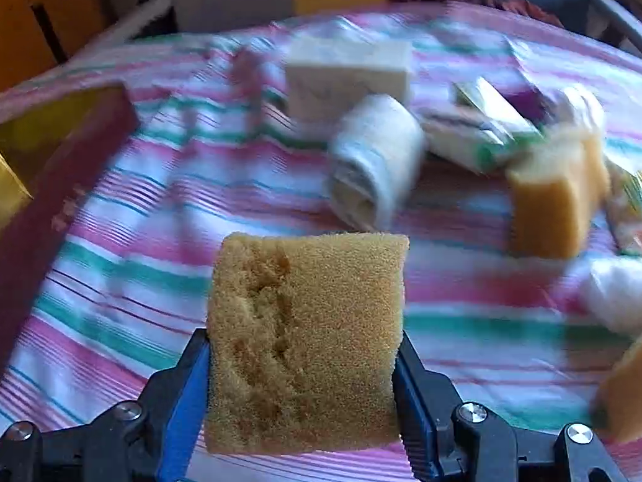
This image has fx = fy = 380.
**how wide the brown sponge located at (306, 322) is (inches)? No need to be exact.**
2 in.

**Estimate how far from the lens the yellow sponge located at (557, 185) is.
a. 16 in b. 10 in c. 6 in d. 26 in**
c

**how far is it the yellow sponge located at (557, 185) to the brown sponge located at (306, 322)
a. 1 in b. 6 in c. 3 in**
b

